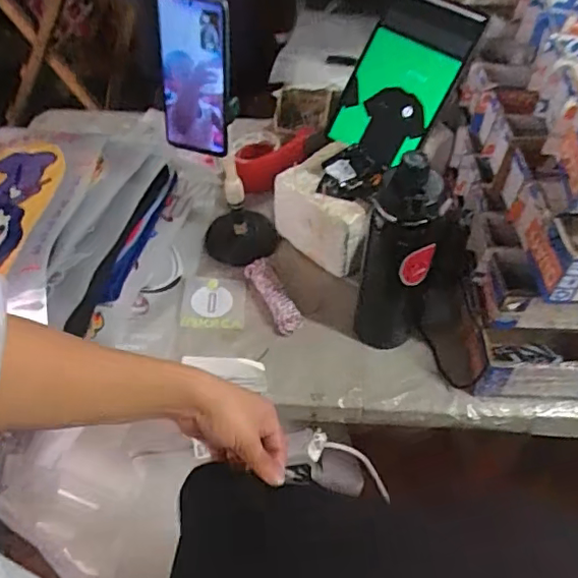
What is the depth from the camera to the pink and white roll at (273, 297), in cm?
79.7
